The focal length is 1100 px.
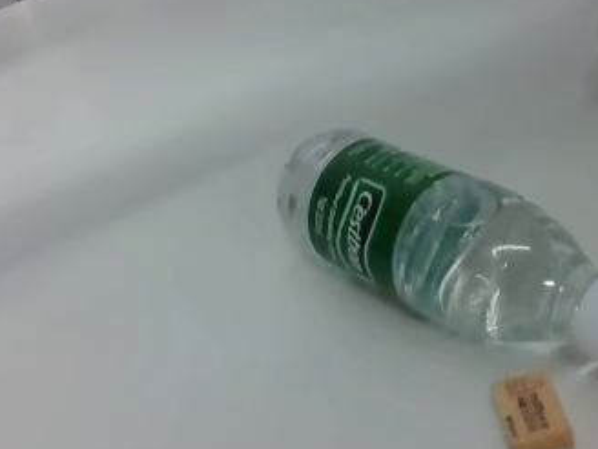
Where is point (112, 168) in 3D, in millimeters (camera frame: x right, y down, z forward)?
(-106, -32, 635)

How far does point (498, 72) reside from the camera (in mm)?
609

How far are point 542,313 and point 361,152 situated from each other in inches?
4.46

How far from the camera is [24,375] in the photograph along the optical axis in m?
0.510

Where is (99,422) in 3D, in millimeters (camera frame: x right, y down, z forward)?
(-84, 83, 471)

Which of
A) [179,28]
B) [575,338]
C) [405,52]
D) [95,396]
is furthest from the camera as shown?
[179,28]

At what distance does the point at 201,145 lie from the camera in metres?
0.632

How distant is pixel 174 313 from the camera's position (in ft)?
1.694

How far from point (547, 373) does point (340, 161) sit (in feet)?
0.415

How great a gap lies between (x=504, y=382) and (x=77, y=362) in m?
0.201

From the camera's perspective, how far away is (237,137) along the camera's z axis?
24.66 inches

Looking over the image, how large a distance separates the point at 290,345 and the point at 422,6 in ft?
0.998

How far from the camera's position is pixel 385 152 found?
0.471 metres

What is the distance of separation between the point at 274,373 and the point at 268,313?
0.040m

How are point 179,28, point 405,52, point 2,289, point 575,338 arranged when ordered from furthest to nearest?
point 179,28 > point 405,52 > point 2,289 > point 575,338

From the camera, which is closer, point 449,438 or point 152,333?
point 449,438

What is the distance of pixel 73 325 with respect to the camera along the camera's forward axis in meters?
0.529

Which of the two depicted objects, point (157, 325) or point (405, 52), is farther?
point (405, 52)

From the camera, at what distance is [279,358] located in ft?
1.547

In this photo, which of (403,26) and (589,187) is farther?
(403,26)

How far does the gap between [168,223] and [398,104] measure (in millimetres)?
143

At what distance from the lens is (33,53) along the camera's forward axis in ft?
2.597

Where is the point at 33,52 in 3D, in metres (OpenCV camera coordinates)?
(-0.187, -0.122, 0.792)
